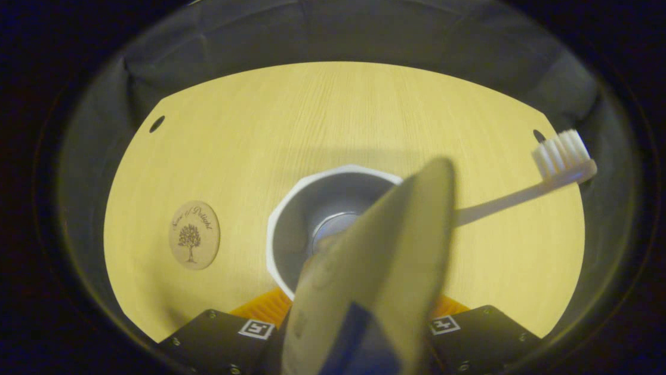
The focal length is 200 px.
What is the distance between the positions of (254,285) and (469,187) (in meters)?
0.262

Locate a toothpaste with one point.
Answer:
[370,287]

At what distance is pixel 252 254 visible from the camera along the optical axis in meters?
0.170

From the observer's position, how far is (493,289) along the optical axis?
0.127 metres

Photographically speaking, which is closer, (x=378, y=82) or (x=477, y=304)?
(x=477, y=304)

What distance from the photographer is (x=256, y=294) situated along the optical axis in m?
0.153

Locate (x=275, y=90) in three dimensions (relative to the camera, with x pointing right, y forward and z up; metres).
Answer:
(-0.096, 0.265, 0.180)

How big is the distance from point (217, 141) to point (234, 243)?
0.163m

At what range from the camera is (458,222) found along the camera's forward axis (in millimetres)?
164

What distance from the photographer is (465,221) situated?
6.47 inches

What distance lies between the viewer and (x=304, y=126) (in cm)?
22.6

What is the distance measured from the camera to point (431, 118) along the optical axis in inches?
8.66

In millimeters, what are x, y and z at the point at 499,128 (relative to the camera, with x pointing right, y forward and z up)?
(269, 210, 117)

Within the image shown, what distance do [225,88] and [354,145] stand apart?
12.41 inches

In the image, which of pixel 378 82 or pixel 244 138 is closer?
pixel 244 138

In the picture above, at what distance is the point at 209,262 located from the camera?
166 mm

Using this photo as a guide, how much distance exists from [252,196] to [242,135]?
0.344 feet

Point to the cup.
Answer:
(298, 227)
